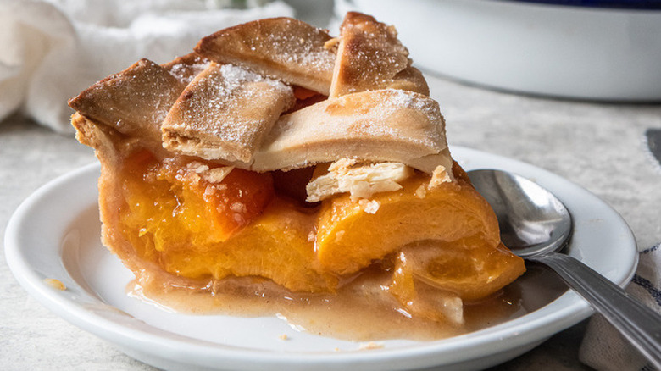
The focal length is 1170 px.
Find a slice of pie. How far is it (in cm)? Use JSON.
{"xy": [290, 172], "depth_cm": 30.3}
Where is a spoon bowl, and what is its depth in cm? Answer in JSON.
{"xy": [524, 212], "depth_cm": 31.9}
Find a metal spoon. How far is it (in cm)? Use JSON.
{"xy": [550, 235], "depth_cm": 30.7}
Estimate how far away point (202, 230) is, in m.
0.293
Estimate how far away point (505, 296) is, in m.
0.288
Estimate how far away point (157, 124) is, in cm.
29.0
